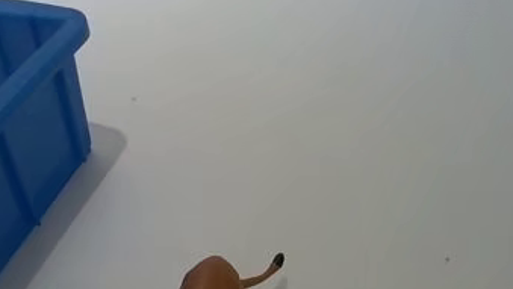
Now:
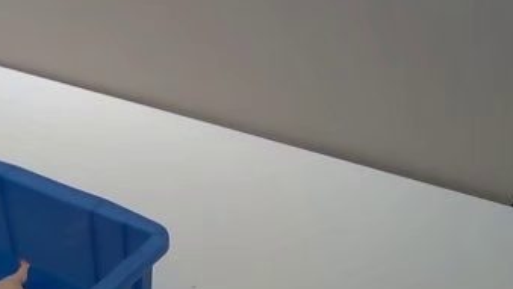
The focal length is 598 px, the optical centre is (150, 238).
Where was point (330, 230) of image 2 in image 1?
[280, 15]
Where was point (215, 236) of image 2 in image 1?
[151, 46]
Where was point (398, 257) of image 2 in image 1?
[361, 28]
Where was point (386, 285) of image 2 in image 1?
[352, 57]
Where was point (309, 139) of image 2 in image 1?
out of view
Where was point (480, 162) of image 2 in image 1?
out of view
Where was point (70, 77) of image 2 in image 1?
out of view
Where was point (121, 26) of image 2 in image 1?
out of view
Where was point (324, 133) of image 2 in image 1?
out of view
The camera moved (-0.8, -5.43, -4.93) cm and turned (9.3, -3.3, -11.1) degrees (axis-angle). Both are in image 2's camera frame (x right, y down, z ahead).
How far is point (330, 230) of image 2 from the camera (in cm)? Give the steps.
Same point in image 1: (280, 15)
Lens distortion: small
Corrected for the turn = (280, 15) rotated by (-9.3, 3.3, 11.1) degrees = (341, 148)
Parallax in y = 148 - 230 = -82 px
Pixels from centre = 148 - 238 = -90 px
Depth = (focal length * move down - pixels from centre * move ahead) / parallax = (598 * (-5.43) - (-90) * (-4.93)) / (-82) = (-3247.14 - 443.7) / (-82) = -3690.84 / (-82) = 45.0 cm
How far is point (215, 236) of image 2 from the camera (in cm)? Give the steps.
Same point in image 1: (151, 46)
Lens distortion: small
Corrected for the turn = (151, 46) rotated by (-9.3, 3.3, 11.1) degrees = (211, 154)
Parallax in y = 154 - 236 = -82 px
Pixels from centre = 154 - 238 = -84 px
Depth = (focal length * move down - pixels from centre * move ahead) / parallax = (598 * (-5.43) - (-84) * (-4.93)) / (-82) = (-3247.14 - 414.12) / (-82) = -3661.26 / (-82) = 44.6 cm
